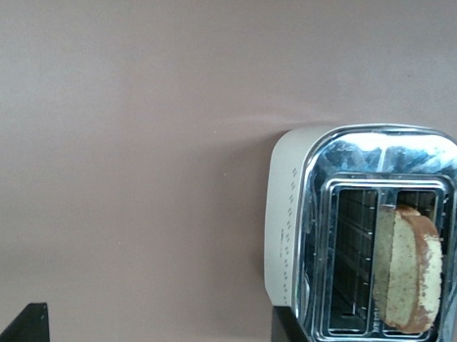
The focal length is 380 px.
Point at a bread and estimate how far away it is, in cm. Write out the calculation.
Pixel: (407, 260)
Edge pixels: (404, 332), (410, 208)
Apparent span = √((410 - 404)² + (332 - 208)²) = 124 px
True span ≈ 10.9 cm
Depth = focal length · true span / apparent span = 380 · 10.9 / 124 = 33.4 cm
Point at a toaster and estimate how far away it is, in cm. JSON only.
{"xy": [333, 176], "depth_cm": 33.5}
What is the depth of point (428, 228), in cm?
31.1
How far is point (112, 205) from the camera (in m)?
0.526
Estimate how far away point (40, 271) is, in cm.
53.9
